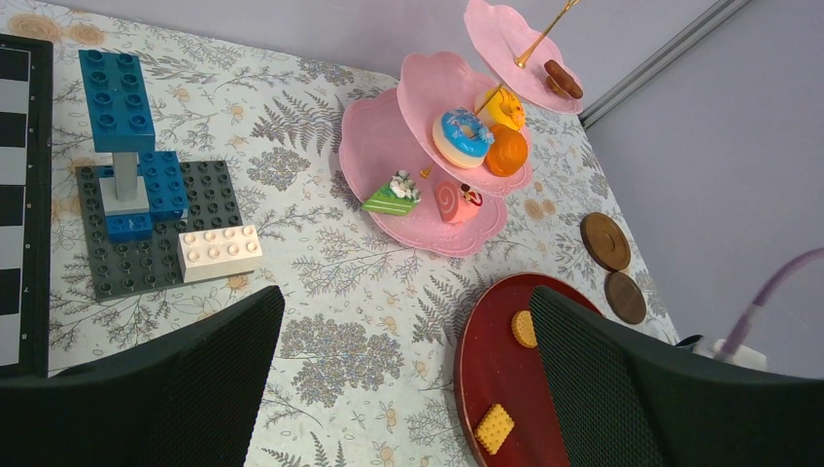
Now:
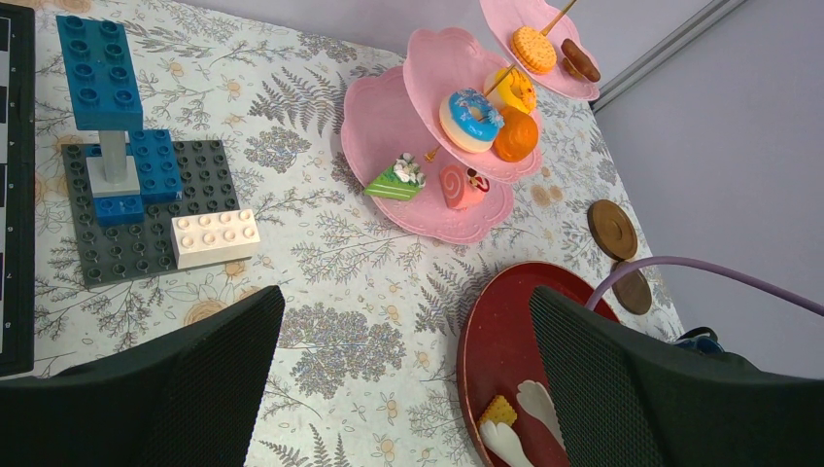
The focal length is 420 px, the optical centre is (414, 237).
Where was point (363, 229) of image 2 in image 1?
[361, 243]
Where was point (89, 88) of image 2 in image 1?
[108, 113]
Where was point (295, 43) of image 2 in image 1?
[295, 68]
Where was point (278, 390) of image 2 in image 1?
[280, 399]
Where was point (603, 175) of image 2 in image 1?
[595, 189]
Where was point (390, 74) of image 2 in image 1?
[385, 96]
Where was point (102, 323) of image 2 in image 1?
[112, 335]
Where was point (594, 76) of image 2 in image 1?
[576, 93]
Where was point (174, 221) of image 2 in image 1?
[181, 236]
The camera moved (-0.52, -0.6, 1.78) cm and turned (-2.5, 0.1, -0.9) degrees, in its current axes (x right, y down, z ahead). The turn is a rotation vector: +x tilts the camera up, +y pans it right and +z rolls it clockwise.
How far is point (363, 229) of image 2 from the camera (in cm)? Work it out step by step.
Same point in image 1: (361, 243)
Lens distortion: small
With the camera's turn undone = (361, 243) rotated by (2.5, -0.1, 0.9) degrees = (360, 224)
Disparity in y = 224 - 229 = -5 px, too small to triangulate
Depth ≈ 47.3 cm
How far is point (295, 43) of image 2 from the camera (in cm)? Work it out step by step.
Same point in image 1: (295, 68)
Lens distortion: small
With the camera's turn undone = (295, 68) rotated by (2.5, -0.1, 0.9) degrees = (295, 44)
Disparity in y = 44 - 43 = 1 px, too small to triangulate
Depth ≈ 52.9 cm
